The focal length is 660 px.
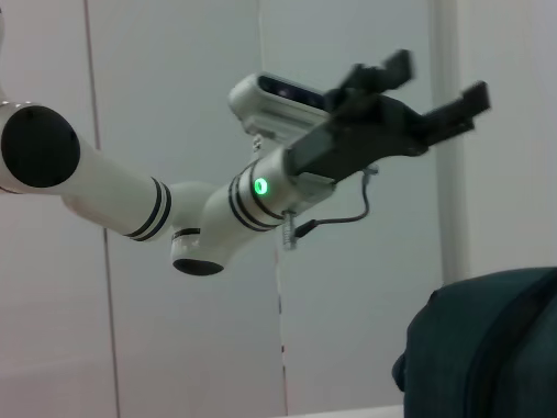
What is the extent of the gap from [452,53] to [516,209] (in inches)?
17.88

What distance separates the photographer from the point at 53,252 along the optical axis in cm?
156.3

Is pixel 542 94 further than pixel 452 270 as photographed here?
No

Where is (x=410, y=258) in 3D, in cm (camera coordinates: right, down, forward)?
(30.2, 11.4, 151.3)

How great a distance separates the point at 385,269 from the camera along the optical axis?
1519 millimetres

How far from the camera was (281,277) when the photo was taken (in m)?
1.542

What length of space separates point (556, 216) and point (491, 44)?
38.7 cm

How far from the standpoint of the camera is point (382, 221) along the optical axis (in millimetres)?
1511

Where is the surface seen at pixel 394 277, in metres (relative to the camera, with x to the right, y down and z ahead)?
(0.267, 0.157, 1.518)

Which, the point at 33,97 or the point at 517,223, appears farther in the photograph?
the point at 33,97

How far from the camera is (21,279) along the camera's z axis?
5.132 feet

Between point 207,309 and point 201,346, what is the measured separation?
86 millimetres

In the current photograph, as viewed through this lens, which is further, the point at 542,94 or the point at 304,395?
the point at 304,395

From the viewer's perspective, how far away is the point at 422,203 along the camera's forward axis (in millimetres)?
1502

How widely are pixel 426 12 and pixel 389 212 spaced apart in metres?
0.459

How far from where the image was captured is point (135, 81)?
1.548m

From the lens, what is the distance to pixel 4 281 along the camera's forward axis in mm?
1563

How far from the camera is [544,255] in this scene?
1.056m

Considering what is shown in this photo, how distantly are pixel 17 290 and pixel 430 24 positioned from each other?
111.4 centimetres

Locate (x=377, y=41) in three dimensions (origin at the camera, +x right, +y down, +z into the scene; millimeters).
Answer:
(223, -379, 1486)

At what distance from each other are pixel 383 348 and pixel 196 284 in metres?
0.459
